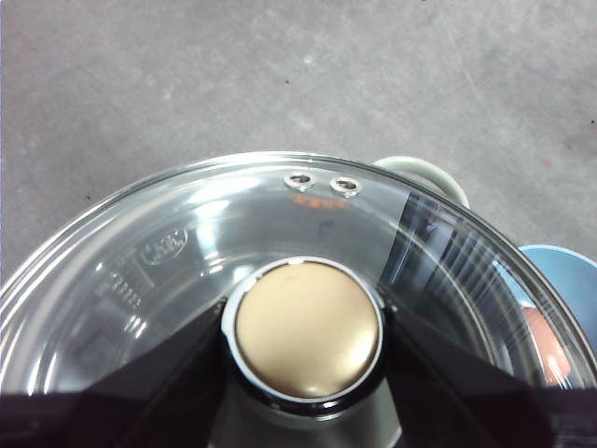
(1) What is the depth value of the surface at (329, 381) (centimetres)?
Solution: 9.3 cm
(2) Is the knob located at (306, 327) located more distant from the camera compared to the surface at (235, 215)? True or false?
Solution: False
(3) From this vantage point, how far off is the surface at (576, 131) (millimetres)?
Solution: 440 mm
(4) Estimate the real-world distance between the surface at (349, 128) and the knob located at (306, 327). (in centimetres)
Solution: 34.6 cm
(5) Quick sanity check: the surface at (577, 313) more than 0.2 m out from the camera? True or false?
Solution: True
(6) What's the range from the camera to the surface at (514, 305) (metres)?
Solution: 0.174 m
